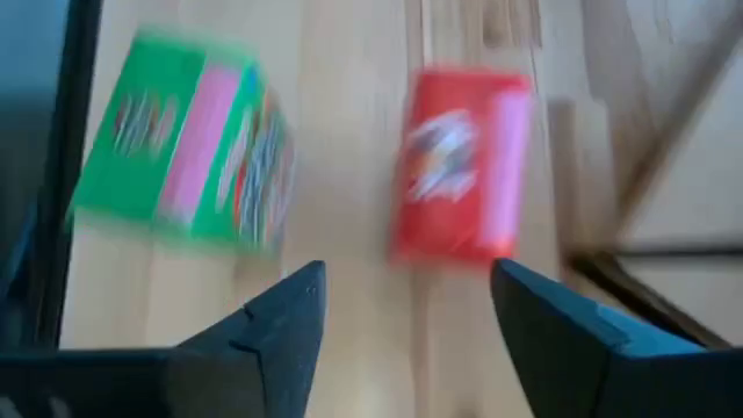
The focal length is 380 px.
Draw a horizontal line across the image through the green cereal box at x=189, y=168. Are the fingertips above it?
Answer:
no
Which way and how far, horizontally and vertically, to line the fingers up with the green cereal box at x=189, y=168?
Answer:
left 7.4 cm, up 2.4 cm
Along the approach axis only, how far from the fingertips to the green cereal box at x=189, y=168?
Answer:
2.7 cm
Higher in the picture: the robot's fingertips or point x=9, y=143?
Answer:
point x=9, y=143
